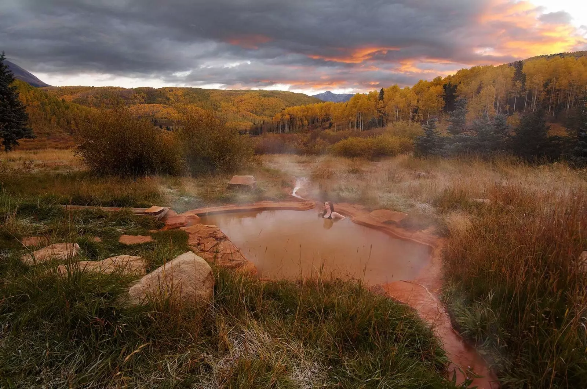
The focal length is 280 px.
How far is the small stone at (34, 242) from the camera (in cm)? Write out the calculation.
Endpoints: (21, 242), (48, 240)
Actual size ≈ 34.4 cm
Size in the image = sqrt((48 - 21)^2 + (242 - 240)^2) = 27 px
Distance = focal length * actual size / size in the image = 280 * 34.4 / 27 = 356.7 cm
